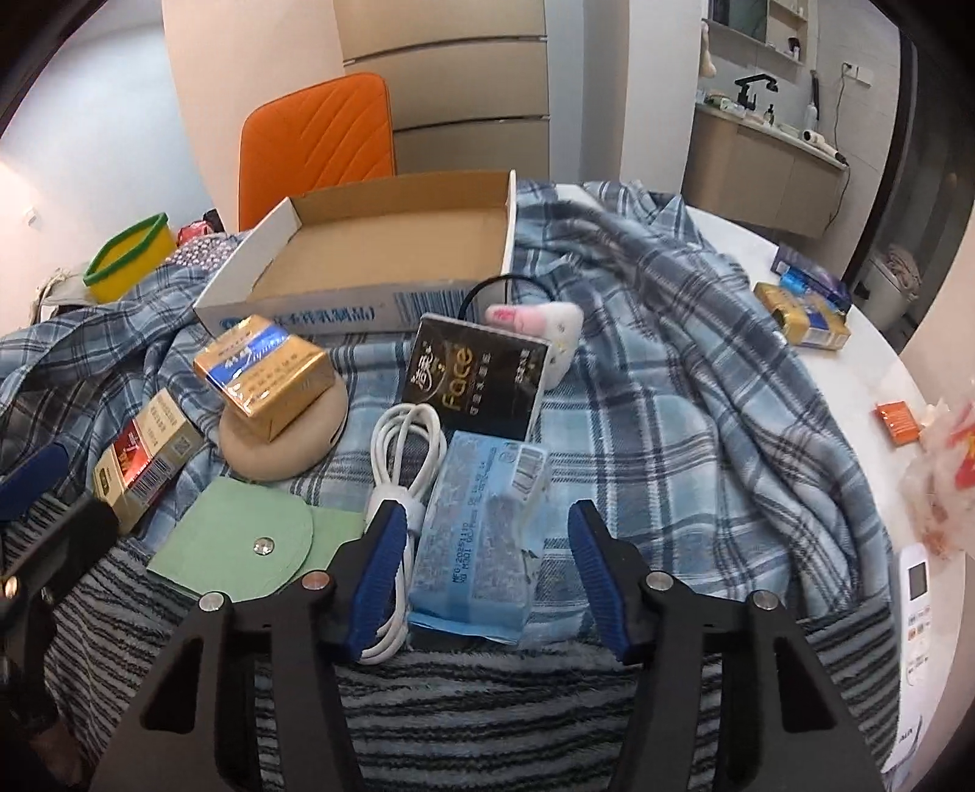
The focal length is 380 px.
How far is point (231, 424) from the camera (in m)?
0.169
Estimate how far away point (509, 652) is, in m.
0.104
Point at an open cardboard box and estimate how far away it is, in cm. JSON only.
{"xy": [390, 256], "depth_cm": 28.2}
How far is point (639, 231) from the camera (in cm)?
24.5
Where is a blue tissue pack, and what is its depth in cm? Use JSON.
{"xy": [482, 537], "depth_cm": 12.2}
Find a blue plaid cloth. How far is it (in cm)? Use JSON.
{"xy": [683, 378], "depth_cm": 19.5}
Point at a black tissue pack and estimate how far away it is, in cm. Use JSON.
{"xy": [476, 378], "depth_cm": 16.7}
